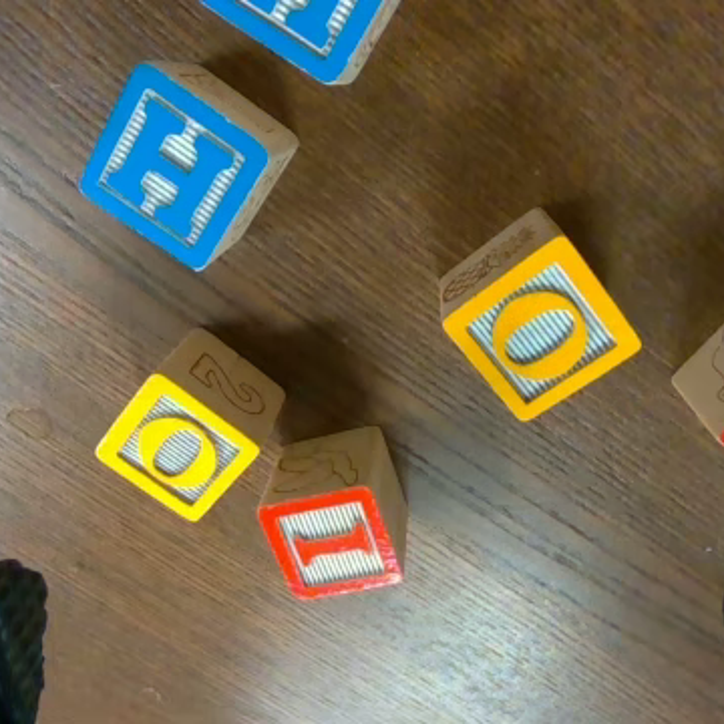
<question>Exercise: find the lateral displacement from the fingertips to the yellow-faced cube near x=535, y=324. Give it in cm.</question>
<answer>I'd say 3.5 centimetres to the right.</answer>
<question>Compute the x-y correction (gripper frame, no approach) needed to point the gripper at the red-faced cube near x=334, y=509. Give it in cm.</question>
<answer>The gripper should go 0.7 centimetres to the left and 2.8 centimetres down.</answer>
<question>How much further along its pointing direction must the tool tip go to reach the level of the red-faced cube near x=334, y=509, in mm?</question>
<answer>That'd be 54 millimetres.</answer>
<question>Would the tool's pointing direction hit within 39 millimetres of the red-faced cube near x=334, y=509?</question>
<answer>yes</answer>
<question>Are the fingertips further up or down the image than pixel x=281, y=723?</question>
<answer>In the image, the fingertips appear further up.</answer>
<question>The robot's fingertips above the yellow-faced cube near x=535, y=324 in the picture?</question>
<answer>No.</answer>
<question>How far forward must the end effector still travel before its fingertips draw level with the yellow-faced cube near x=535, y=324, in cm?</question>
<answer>Roughly 5.2 centimetres.</answer>
